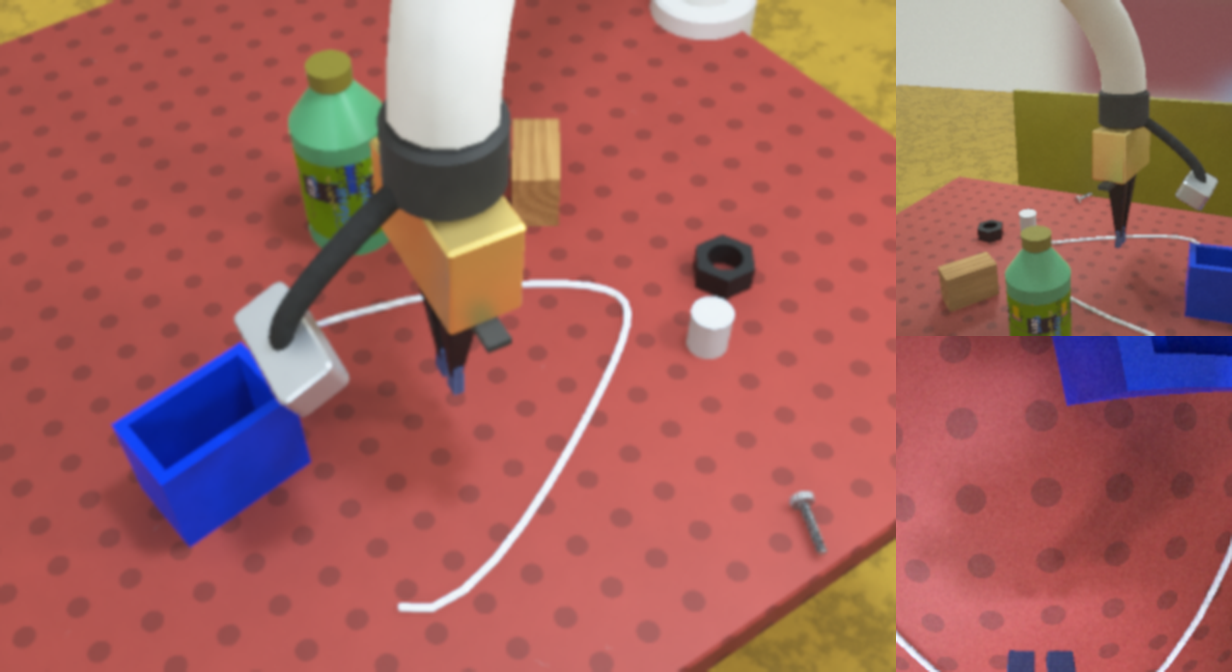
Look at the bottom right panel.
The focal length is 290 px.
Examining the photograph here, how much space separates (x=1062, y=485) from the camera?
0.127 meters

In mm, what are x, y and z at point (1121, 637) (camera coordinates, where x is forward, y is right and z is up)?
(157, 35, -76)

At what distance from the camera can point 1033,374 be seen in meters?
0.112

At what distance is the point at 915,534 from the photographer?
12.3 centimetres

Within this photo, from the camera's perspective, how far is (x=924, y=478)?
117mm

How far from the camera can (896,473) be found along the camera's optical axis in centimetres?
11.4

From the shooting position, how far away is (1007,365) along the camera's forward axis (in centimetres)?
10.9

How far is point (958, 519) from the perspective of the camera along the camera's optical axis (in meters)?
0.124

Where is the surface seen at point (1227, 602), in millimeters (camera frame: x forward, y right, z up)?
(164, 108, -60)

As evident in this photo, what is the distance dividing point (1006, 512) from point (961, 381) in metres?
0.060

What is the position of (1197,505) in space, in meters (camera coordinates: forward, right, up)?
(0.140, 0.068, 0.001)

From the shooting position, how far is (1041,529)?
0.431 ft

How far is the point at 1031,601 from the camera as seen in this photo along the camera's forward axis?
5.57 inches
